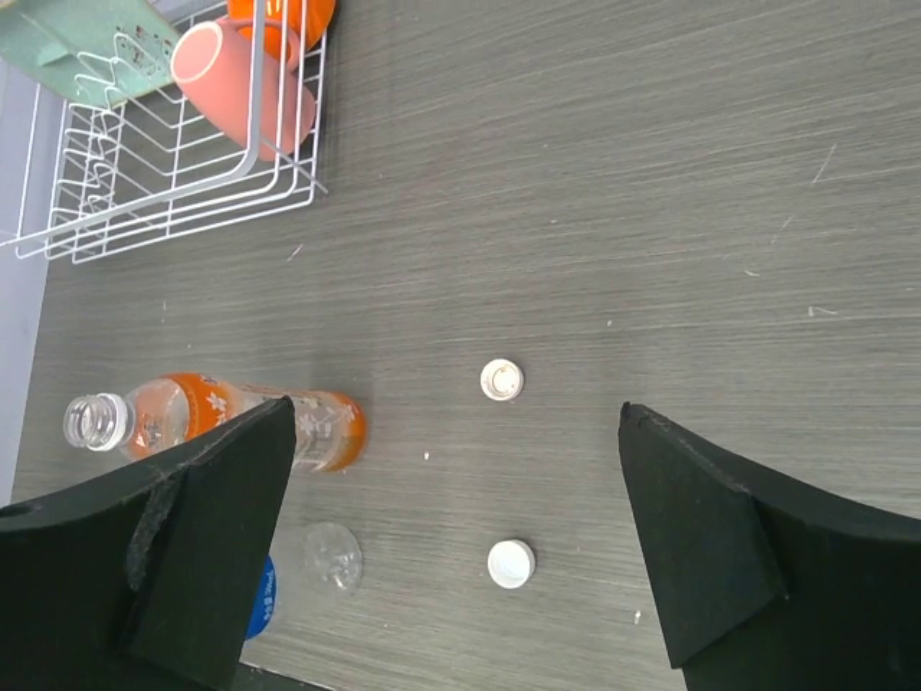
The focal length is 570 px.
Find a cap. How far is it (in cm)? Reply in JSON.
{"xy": [510, 562], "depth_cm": 38.8}
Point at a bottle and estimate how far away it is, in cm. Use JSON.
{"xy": [177, 406], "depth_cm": 32.0}
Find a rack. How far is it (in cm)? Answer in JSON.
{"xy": [148, 173], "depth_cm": 64.4}
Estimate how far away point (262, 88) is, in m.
0.470
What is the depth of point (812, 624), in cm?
6.6
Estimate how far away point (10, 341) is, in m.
0.741
